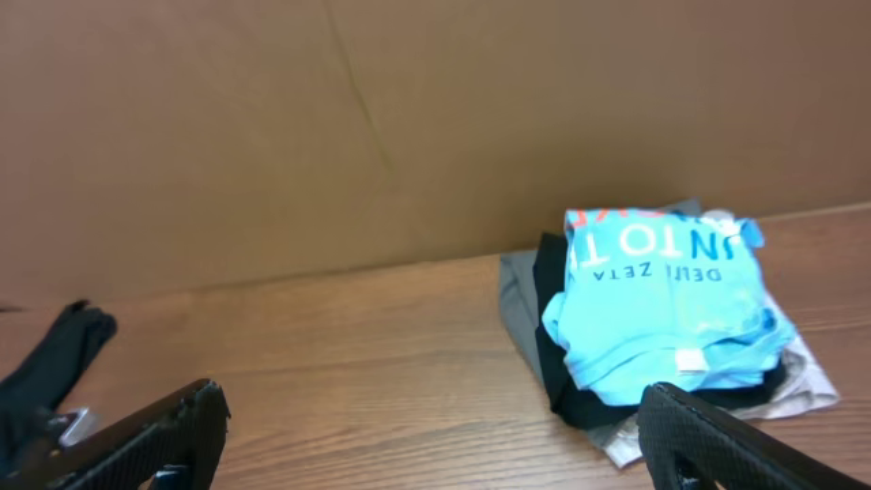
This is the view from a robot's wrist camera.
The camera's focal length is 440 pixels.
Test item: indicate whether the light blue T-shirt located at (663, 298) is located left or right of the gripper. Right.
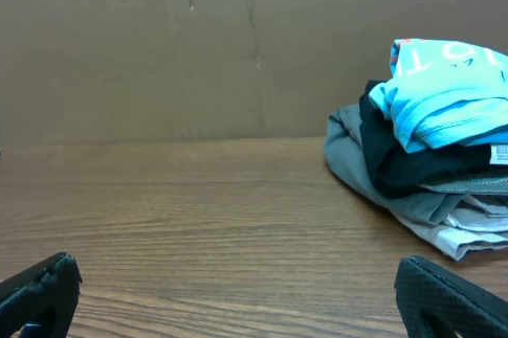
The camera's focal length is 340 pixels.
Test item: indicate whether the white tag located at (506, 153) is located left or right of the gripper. Right.
